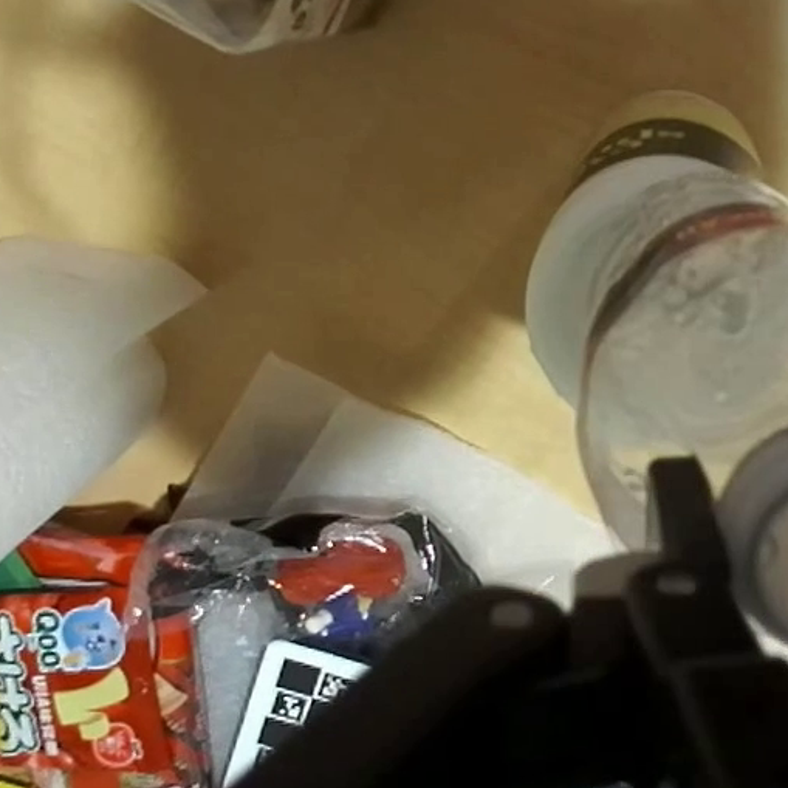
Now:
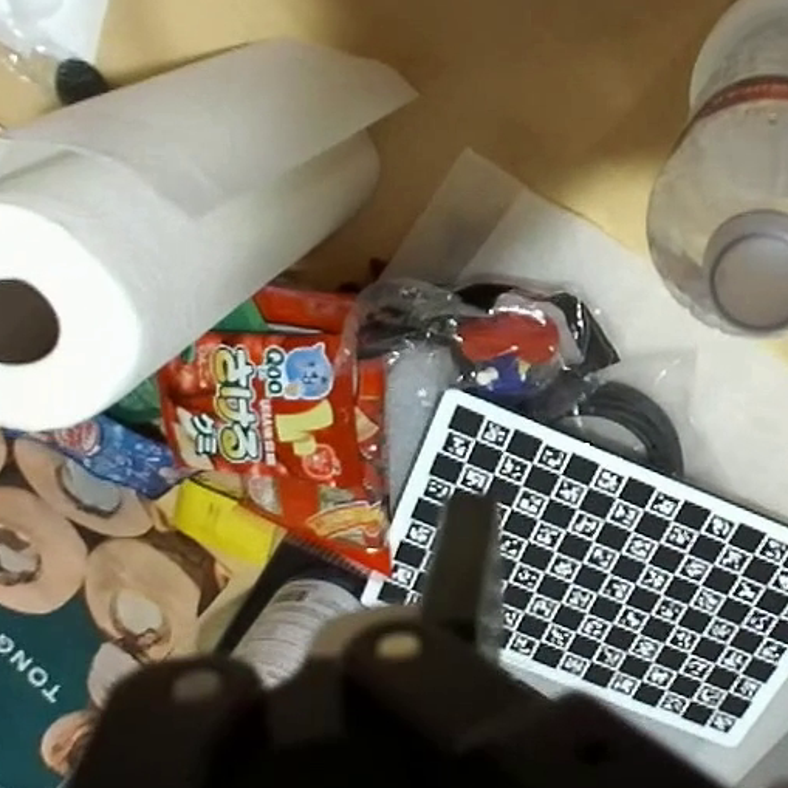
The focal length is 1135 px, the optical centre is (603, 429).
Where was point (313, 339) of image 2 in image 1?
[96, 595]
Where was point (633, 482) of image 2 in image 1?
hidden
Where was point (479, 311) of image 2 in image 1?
[298, 552]
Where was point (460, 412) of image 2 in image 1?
[289, 666]
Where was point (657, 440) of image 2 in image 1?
hidden
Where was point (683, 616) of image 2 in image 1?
out of view
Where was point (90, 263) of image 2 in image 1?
out of view
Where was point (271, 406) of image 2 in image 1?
[47, 682]
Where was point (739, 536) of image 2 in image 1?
hidden
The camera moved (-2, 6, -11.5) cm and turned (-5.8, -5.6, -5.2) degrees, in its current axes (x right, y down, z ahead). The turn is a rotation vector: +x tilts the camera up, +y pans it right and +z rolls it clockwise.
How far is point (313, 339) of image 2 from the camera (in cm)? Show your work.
In image 1: (96, 595)
Lens distortion: small
Without the rotation = (96, 595) rotated by (5.8, 5.6, 5.2) degrees = (220, 436)
Parallax in y = 436 - 339 = 97 px
Pixels from centre = 436 - 429 = 7 px
Depth = (focal length × move down - pixels from centre × move ahead) / parallax = (1135 × 6 - 7 × (-11.5)) / 97 = (6810 - (-80.5)) / 97 = 6890.5 / 97 = 71.0 cm
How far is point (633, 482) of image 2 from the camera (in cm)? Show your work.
In image 1: hidden, so can't triangulate
Depth ≈ 73.9 cm
